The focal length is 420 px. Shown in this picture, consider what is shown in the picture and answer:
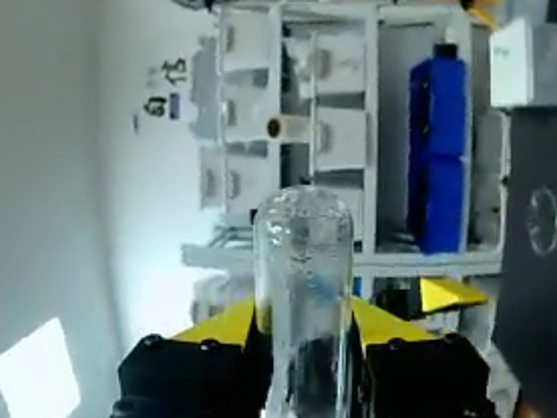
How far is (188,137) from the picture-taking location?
2449 millimetres

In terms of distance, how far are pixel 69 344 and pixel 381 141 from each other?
7.355 ft

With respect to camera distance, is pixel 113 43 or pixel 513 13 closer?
pixel 513 13

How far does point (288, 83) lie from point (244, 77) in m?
0.209

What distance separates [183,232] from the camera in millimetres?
2579

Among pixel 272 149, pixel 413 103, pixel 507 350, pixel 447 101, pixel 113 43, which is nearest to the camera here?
pixel 507 350

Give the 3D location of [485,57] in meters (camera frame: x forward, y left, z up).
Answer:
(1.992, -1.119, 0.797)

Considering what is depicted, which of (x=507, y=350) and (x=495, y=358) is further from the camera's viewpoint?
(x=495, y=358)

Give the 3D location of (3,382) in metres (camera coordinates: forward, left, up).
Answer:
(1.688, 1.387, -0.928)

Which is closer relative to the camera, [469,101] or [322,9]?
[469,101]

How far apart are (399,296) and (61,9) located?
247.7 cm

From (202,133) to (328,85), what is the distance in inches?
37.99

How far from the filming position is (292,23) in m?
1.996

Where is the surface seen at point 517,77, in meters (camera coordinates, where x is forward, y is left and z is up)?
(0.430, -0.285, 0.150)

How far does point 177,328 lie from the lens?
274.2 centimetres

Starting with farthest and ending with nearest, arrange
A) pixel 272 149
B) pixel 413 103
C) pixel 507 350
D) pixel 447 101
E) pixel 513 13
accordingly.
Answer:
1. pixel 413 103
2. pixel 272 149
3. pixel 447 101
4. pixel 507 350
5. pixel 513 13

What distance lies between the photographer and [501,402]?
1921 mm

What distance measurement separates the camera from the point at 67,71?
2186mm

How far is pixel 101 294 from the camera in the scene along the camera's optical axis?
2.699 metres

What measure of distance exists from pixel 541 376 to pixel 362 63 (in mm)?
1514

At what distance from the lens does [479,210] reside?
200.0cm

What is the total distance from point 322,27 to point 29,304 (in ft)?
7.068

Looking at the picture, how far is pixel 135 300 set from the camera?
2761 millimetres
